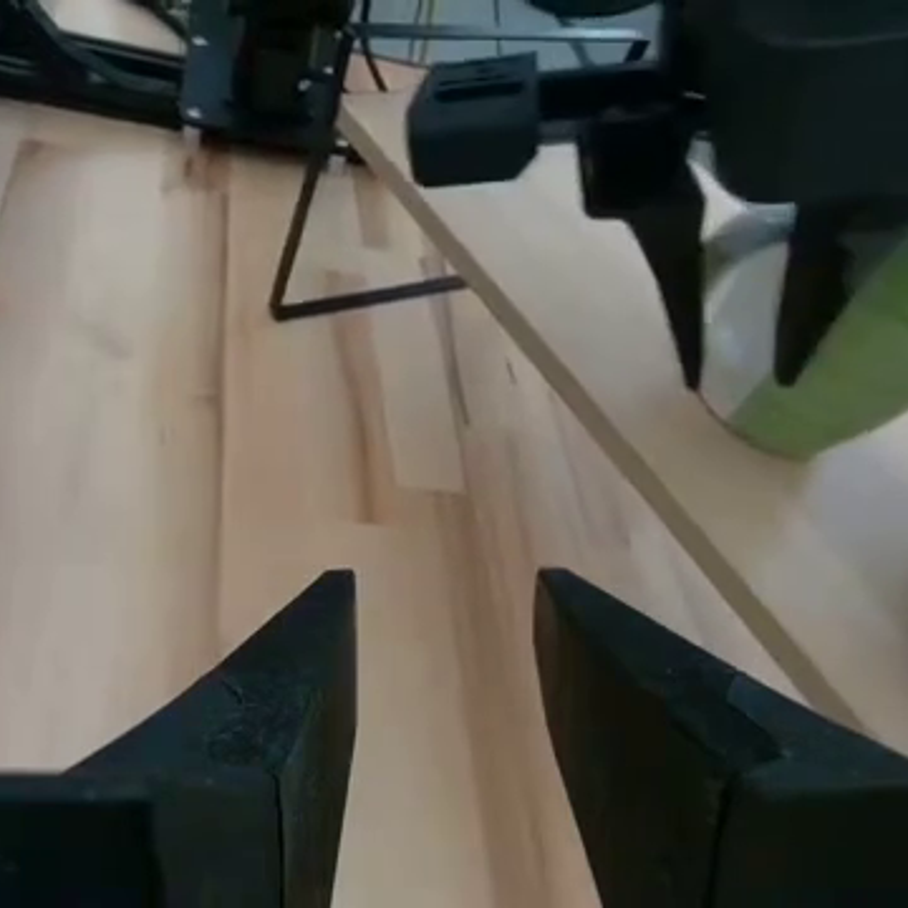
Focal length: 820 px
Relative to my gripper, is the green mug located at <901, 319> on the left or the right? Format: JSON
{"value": "right"}
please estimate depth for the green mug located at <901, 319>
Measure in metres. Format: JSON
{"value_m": 0.244}
